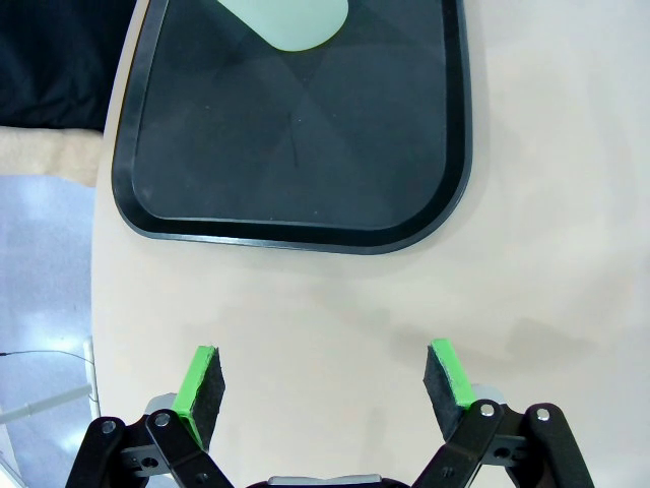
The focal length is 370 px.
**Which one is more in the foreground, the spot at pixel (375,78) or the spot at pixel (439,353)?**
The spot at pixel (439,353).

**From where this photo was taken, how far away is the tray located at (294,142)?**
226 millimetres.

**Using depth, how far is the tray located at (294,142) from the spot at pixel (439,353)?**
160 millimetres.

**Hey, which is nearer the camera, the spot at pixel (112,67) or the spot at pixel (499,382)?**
The spot at pixel (499,382).

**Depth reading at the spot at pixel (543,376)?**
180 millimetres.

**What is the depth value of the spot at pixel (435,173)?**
199 millimetres.

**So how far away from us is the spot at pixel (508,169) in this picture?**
188 millimetres.

